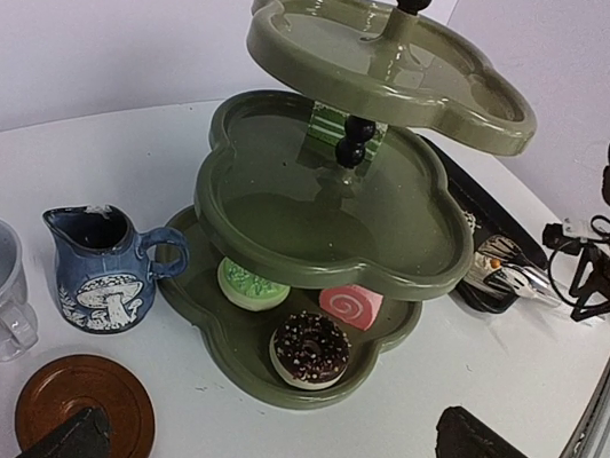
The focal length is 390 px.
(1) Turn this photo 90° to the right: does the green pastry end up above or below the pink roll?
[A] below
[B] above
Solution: [B] above
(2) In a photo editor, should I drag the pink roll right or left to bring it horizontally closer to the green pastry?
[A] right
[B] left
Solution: [B] left
